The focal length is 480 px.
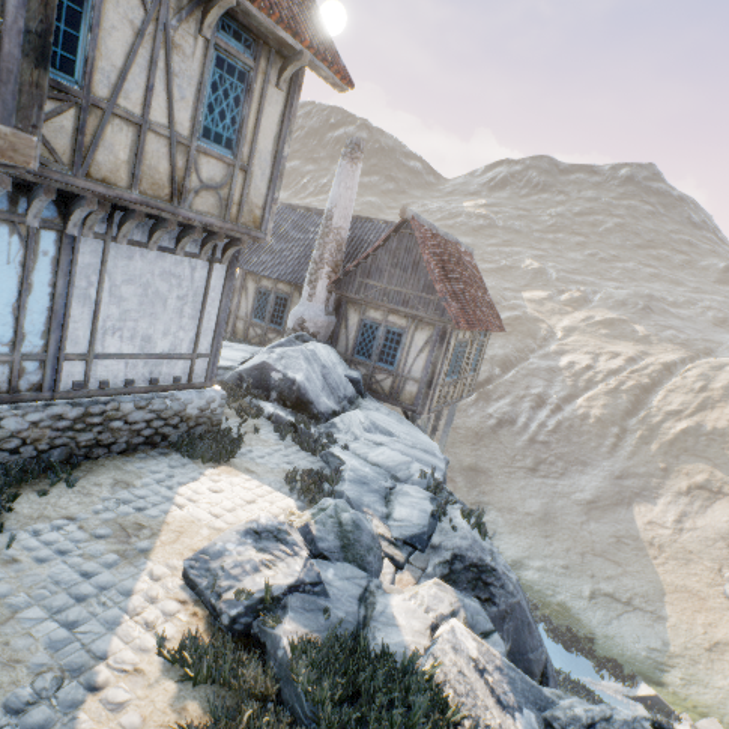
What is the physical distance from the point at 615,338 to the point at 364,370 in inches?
1864

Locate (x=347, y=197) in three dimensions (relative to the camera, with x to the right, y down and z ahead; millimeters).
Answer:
(-609, -5554, 15975)

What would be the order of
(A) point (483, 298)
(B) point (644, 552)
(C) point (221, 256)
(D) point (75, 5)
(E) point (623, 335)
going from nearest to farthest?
1. (D) point (75, 5)
2. (C) point (221, 256)
3. (A) point (483, 298)
4. (B) point (644, 552)
5. (E) point (623, 335)

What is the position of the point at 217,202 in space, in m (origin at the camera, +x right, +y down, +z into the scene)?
(-2.35, -2.57, 7.44)

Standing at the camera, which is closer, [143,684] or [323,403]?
[143,684]

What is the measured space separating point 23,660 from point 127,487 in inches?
123

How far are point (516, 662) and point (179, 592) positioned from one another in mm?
4874

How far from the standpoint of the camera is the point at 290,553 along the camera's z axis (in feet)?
17.9

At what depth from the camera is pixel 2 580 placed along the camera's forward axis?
4572 mm

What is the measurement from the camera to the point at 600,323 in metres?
57.5

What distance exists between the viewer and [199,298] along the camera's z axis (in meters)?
8.43

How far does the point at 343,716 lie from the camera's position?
12.9ft

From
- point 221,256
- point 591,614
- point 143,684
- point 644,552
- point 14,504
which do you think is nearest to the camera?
point 143,684

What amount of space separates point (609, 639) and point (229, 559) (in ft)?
78.4

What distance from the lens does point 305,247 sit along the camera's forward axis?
18.8 meters

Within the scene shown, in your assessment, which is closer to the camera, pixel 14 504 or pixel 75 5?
pixel 75 5

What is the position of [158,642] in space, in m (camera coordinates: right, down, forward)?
(-1.92, 2.58, 4.34)

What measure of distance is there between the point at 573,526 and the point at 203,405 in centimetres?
2863

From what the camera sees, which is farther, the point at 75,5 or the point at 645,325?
the point at 645,325

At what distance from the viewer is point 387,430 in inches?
461

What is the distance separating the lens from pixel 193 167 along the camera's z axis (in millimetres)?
6897

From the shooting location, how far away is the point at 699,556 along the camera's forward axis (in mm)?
29023

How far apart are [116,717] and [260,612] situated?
140 cm
